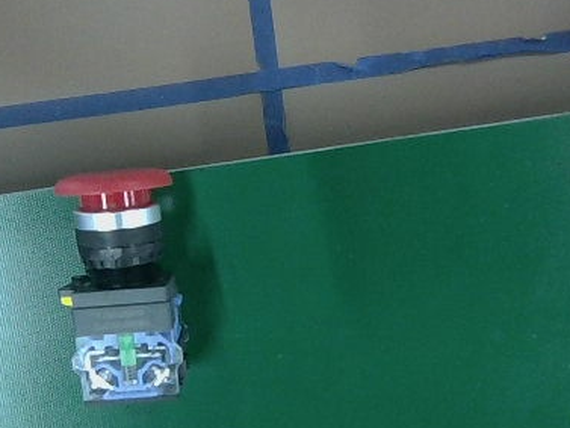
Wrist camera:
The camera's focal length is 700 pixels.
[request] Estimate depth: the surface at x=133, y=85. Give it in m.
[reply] Approximately 0.326 m.
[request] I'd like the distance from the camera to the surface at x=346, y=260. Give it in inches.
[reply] Approximately 10.2 in.
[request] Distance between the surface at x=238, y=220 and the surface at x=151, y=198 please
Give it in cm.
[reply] Approximately 3.2 cm.
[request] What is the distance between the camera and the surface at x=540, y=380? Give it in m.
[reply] Approximately 0.259 m.
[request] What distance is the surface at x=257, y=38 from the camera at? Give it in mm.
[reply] Approximately 329 mm.
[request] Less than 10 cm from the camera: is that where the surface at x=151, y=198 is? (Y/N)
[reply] N.
